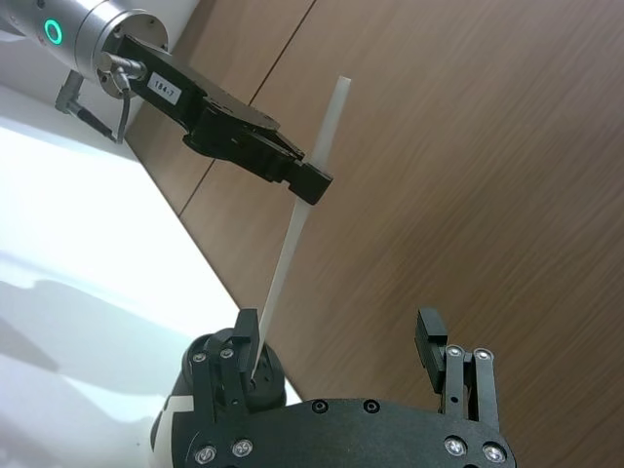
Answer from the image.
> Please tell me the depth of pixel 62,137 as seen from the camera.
71.7 cm.
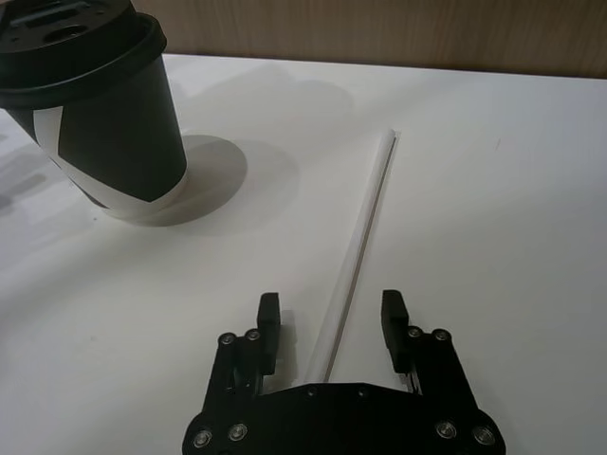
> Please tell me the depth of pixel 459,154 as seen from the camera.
25.5 cm.
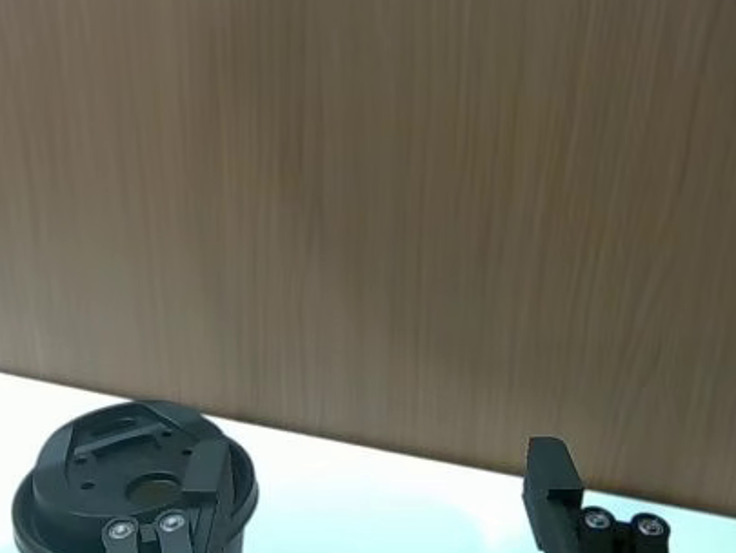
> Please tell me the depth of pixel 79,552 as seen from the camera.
23.1 cm.
